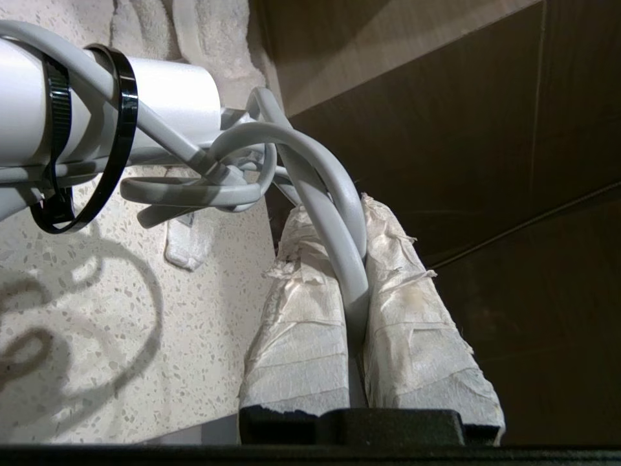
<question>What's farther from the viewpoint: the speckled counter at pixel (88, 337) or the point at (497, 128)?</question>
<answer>the point at (497, 128)</answer>
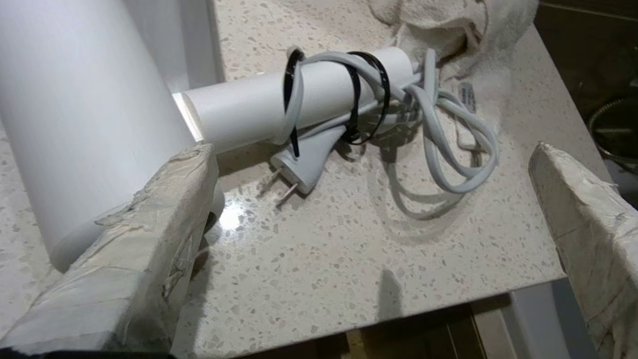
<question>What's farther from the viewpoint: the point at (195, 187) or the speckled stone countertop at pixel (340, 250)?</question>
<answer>the speckled stone countertop at pixel (340, 250)</answer>
